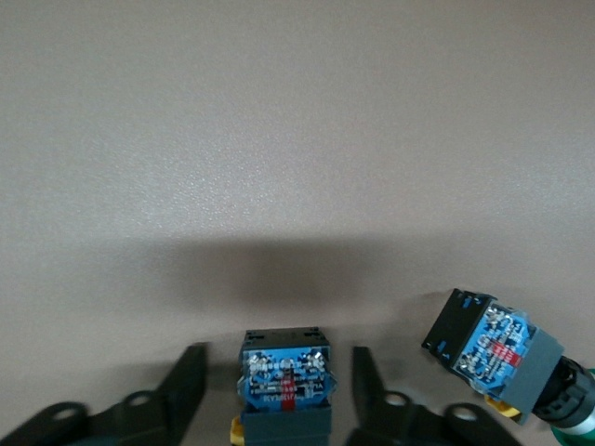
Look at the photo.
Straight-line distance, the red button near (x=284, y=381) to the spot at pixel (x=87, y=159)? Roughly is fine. 5 inches
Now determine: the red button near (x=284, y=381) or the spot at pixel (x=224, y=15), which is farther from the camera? the spot at pixel (x=224, y=15)
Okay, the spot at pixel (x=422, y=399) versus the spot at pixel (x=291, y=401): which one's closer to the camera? the spot at pixel (x=291, y=401)
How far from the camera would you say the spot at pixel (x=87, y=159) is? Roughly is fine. 6 inches
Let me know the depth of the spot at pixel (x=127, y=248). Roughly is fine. 6 inches
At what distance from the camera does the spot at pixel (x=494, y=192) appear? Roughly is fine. 7 inches
